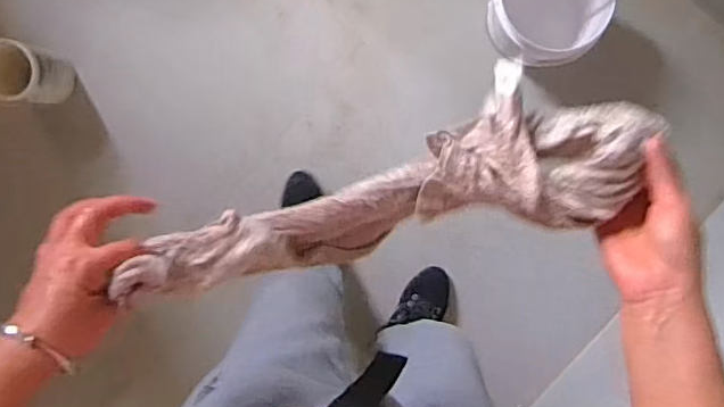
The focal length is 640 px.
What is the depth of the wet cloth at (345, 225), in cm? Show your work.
Edges: (125, 262), (642, 178)
Physical size ~ 41.9 cm
Size in pixels = sqrt((642 - 125)**2 + (262 - 178)**2) = 524 px
Depth = focal length * physical size / size in pixels = 640 * 41.9 / 524 = 51.2 cm
